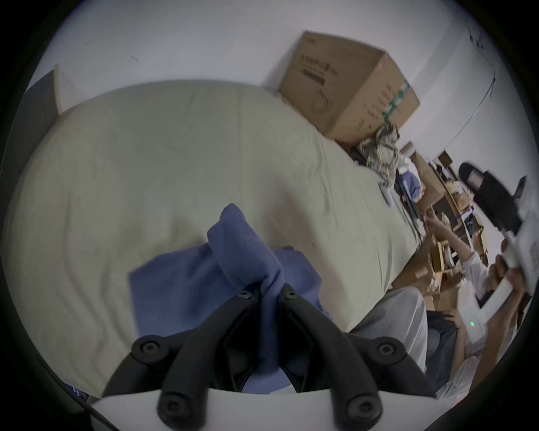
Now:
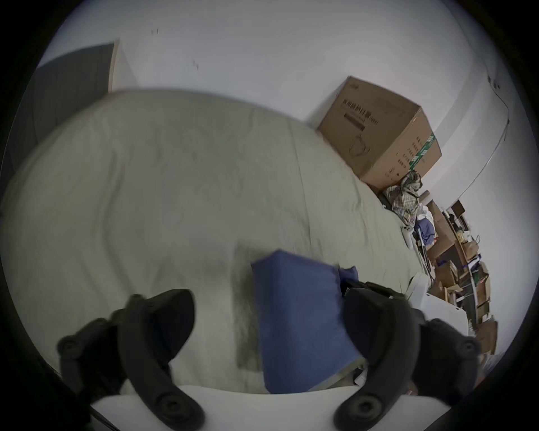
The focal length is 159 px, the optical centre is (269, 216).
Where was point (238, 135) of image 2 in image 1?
[173, 120]
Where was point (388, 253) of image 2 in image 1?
[359, 217]
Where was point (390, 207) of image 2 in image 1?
[364, 163]
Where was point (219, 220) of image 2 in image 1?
[145, 223]
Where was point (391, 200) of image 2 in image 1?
[365, 155]
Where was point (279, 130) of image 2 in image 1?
[225, 101]
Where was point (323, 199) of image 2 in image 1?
[268, 168]
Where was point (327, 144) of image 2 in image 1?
[287, 104]
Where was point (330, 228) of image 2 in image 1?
[274, 201]
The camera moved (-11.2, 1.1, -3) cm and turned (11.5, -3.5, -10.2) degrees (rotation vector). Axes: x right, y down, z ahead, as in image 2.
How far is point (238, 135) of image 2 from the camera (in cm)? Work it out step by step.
In image 1: (173, 120)
Lens distortion: too large to triangulate
Estimated depth ≈ 45.3 cm
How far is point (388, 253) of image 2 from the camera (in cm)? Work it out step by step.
In image 1: (359, 217)
Lens distortion: too large to triangulate
Estimated depth ≈ 41.1 cm
